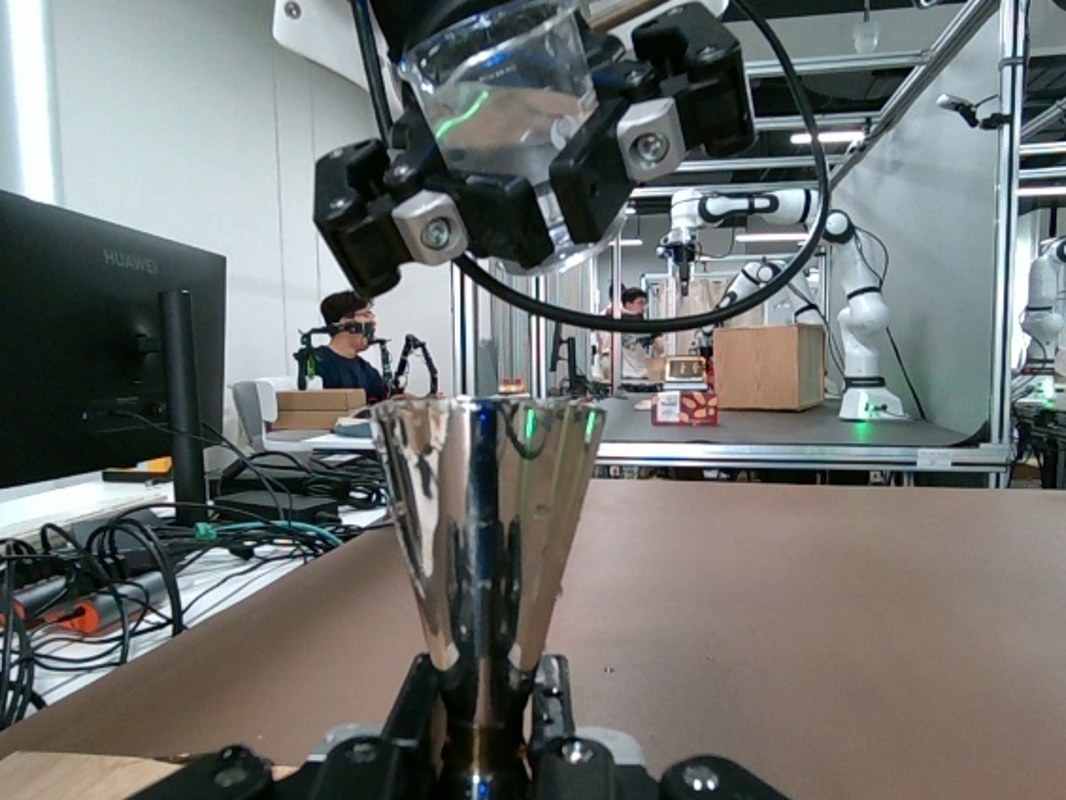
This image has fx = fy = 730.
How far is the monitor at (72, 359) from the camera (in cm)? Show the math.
Physical size ~ 31.7 cm
Opposite edges: (71, 474), (75, 214)
Size in the image = sqrt((75 - 71)**2 + (474 - 214)**2) = 260 px
Distance = focal length * physical size / size in the image = 730 * 31.7 / 260 = 89.0 cm
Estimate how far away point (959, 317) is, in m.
2.158
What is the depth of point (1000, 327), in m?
1.878
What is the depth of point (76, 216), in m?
0.884
